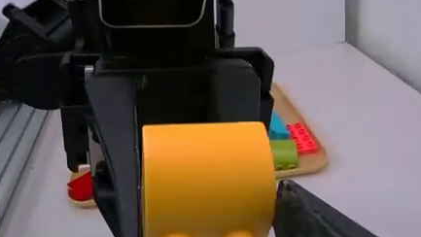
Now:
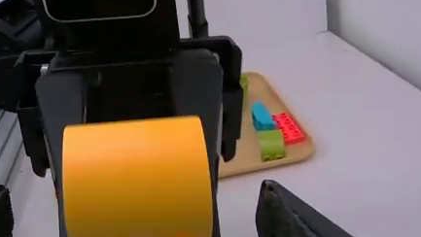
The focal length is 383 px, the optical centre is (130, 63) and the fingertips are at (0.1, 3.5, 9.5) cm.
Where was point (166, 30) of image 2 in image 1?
[202, 39]
